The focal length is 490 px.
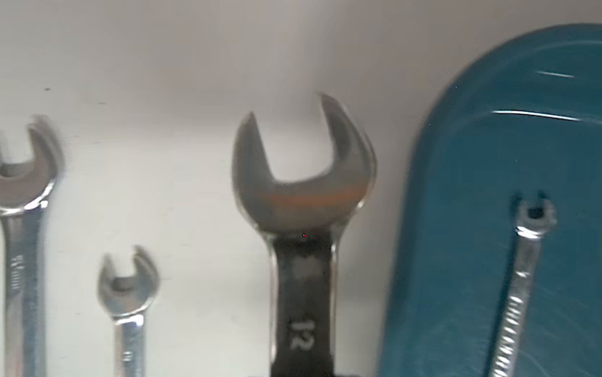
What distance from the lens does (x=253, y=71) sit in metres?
0.20

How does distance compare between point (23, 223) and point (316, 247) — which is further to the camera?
point (23, 223)

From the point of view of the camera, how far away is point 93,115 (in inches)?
7.99

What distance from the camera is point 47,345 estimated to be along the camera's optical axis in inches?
8.28

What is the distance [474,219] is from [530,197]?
0.078 feet

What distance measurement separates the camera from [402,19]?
0.20m

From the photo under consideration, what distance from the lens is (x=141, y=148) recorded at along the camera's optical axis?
203 millimetres

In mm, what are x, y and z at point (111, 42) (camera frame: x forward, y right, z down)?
(201, -80, -58)

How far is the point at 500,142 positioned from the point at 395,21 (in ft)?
0.21

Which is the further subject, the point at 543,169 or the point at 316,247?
the point at 543,169

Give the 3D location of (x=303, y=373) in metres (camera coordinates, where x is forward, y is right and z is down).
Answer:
(0.088, 0.000, 0.029)

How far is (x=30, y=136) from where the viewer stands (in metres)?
0.20

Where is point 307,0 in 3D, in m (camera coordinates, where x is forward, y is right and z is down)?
(0.196, 0.003, -0.074)

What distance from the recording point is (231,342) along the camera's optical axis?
0.678 ft

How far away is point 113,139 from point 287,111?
0.242ft

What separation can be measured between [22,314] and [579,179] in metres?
0.23

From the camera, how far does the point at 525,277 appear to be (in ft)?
0.65

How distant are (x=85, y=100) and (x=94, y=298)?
0.252 ft

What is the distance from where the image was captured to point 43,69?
20.3cm

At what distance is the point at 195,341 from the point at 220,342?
0.01 meters
